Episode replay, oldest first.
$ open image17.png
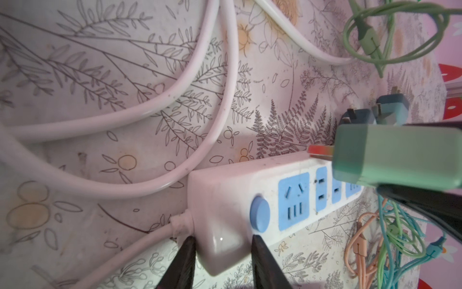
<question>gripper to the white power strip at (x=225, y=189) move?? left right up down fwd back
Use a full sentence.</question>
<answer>Getting the fingertips onto the white power strip at (x=225, y=189) requires moving 0 mm to the left, 35 mm up and 1 mm forward.</answer>
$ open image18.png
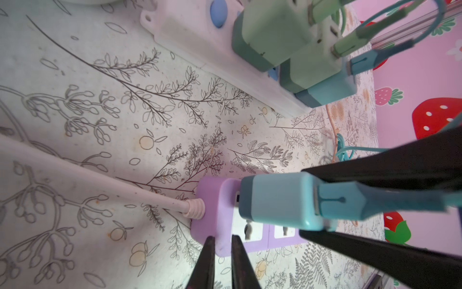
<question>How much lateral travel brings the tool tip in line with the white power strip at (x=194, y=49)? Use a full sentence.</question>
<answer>The left-right offset of the white power strip at (x=194, y=49) with respect to the end effector is 22 mm to the left.</answer>
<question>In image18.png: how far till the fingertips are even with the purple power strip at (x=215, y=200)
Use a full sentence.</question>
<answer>For the fingertips to be even with the purple power strip at (x=215, y=200), the arm must advance 14 mm.</answer>
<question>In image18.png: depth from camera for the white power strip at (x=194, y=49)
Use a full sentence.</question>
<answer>The z-distance from the camera to the white power strip at (x=194, y=49) is 115 mm.</answer>
